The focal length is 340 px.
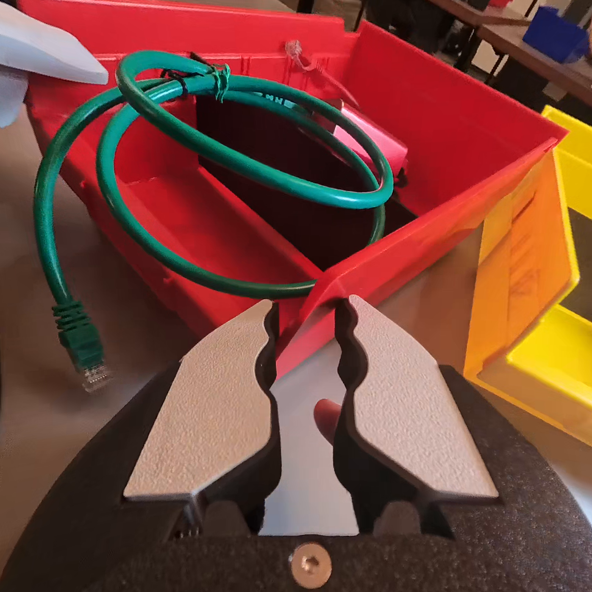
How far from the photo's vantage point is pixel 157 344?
192 mm

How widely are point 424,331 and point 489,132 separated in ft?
0.605

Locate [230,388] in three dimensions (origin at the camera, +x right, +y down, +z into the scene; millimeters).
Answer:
(-16, 24, 85)

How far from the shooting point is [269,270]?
0.231 meters

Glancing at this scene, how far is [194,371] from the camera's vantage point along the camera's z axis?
9.1 cm

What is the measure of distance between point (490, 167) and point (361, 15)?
3224 millimetres

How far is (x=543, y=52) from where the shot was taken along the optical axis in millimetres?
1361

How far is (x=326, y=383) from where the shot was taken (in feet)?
0.665

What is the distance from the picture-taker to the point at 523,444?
0.219 ft

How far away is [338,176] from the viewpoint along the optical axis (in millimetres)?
205

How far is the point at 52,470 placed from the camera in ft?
0.469

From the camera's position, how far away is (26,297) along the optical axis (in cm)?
19.1

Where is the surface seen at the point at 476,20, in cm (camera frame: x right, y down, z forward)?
(67.9, -101.4, 134.9)

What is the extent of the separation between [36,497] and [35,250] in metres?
0.139

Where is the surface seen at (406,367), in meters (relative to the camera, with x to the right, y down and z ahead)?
(0.030, 0.020, 0.090)

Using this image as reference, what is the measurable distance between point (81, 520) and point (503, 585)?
0.067 metres

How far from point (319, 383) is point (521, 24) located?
2.194m

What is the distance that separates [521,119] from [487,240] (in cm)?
9.8
